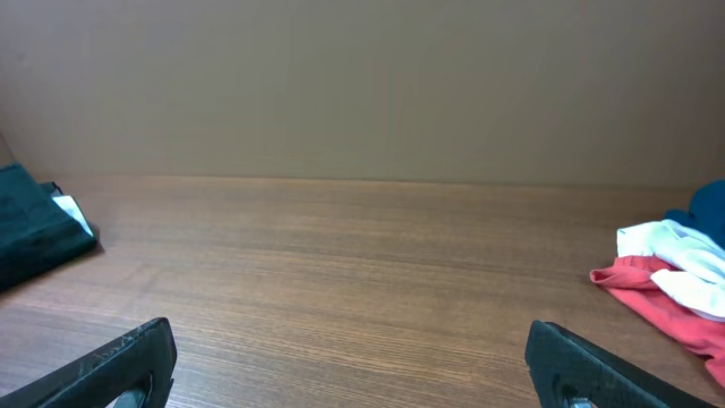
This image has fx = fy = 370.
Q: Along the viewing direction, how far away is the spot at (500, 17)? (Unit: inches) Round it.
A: 19 inches
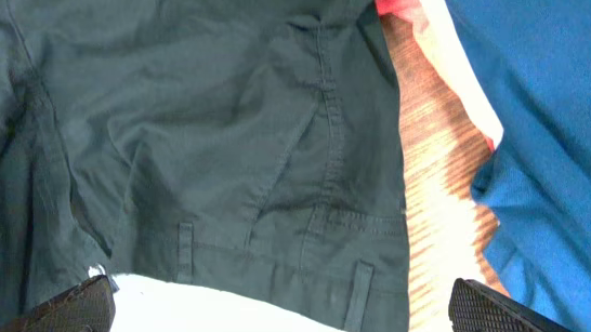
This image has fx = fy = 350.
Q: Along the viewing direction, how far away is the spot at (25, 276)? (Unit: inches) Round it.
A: 12 inches
